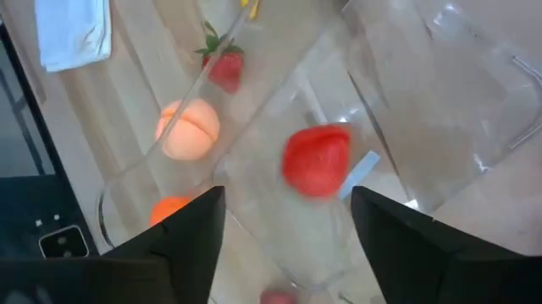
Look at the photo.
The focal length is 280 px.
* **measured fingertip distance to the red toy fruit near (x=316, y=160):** 0.077m
